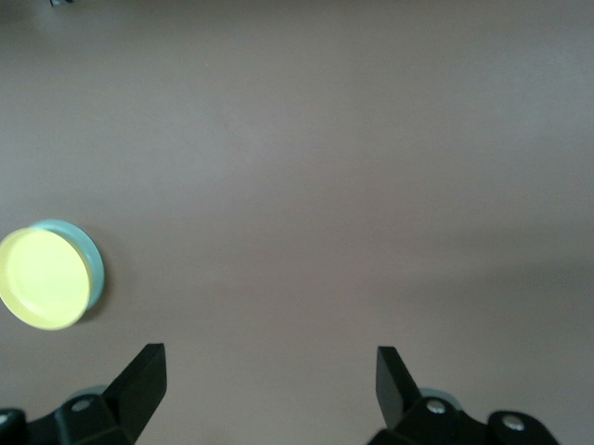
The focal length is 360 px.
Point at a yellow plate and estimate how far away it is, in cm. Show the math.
Position in the image: (44, 273)
Endpoints: (45, 230), (45, 328)
Size in the image = 328 - 230 = 98 px
Real size: about 18.5 cm
Distance = focal length * real size / size in the image = 360 * 18.5 / 98 = 68.0 cm
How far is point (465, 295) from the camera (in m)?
0.569
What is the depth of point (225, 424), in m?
0.669
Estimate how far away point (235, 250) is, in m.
0.615
